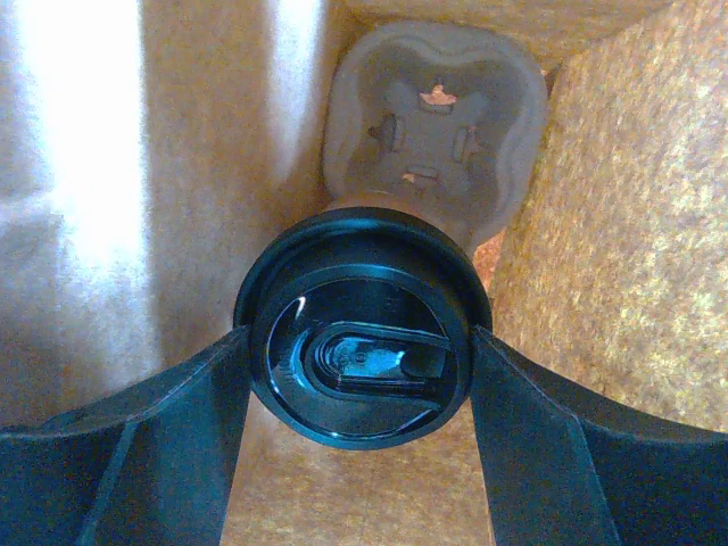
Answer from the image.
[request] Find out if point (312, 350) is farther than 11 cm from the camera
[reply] No.
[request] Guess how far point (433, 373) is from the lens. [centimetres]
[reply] Point (433, 373) sits about 8.7 cm away.
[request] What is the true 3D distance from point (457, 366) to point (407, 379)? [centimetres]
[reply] Around 1.0 cm, point to point.
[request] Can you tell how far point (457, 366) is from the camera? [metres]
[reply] About 0.086 m from the camera.
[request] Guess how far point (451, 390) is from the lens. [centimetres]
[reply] Close to 8.5 cm.
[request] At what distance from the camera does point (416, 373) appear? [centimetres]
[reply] The depth is 8.7 cm.
